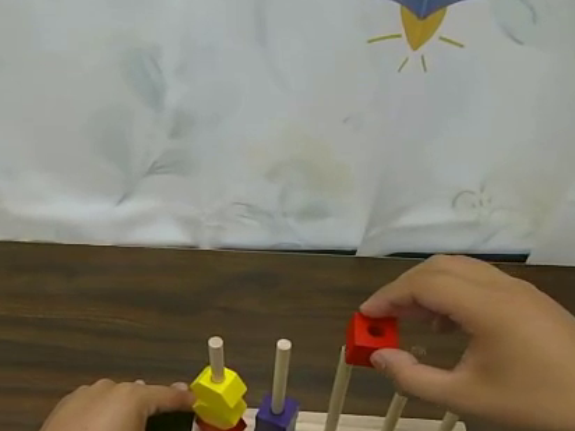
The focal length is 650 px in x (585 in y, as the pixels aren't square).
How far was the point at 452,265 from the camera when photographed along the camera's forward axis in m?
0.36

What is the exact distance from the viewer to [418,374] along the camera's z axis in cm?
34.1

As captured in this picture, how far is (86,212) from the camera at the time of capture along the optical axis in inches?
25.39

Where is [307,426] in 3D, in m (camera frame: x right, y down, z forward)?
(0.015, 0.188, 0.510)

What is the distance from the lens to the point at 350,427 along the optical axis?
51.1 centimetres

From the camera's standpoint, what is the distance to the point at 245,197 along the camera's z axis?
0.65 m

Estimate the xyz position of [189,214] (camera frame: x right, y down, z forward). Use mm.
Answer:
(-100, -1, 654)

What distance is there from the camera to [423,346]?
40.4 centimetres

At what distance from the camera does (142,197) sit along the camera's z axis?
64.0 cm

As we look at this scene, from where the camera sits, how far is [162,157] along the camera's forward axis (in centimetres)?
60.9

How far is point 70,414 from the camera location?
1.444ft

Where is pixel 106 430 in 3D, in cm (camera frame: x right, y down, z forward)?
(-12.4, 16.4, 43.0)
